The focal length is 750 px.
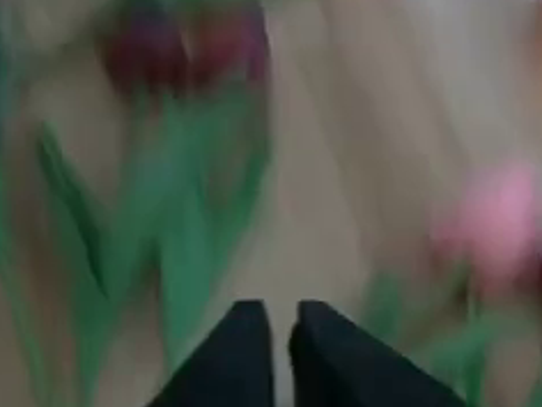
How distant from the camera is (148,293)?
0.248m

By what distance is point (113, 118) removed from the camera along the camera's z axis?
0.950 feet

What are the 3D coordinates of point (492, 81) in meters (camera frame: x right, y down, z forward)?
(0.093, -0.051, 0.323)

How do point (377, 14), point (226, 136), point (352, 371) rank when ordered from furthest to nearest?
point (377, 14) → point (226, 136) → point (352, 371)

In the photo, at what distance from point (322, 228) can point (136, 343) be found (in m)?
0.078

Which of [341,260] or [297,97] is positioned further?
[297,97]

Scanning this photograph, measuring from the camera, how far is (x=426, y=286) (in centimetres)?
26.1

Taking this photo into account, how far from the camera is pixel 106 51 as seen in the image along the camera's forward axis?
0.303 m

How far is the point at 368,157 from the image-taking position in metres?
0.292

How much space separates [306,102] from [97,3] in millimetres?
105

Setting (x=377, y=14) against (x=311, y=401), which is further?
(x=377, y=14)

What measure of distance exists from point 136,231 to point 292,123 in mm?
82

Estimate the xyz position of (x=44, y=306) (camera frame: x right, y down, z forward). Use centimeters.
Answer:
(-7.4, 3.4, 24.0)

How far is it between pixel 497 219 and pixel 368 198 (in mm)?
48

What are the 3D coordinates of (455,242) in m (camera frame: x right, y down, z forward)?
(0.064, 0.014, 0.267)

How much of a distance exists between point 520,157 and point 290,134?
90 millimetres

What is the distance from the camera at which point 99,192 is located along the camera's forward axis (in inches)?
10.57

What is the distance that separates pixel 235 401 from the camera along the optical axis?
7.2cm

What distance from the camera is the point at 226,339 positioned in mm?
89

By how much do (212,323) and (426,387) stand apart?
6.75 inches

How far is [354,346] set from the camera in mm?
88

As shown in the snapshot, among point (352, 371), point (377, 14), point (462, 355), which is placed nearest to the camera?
point (352, 371)
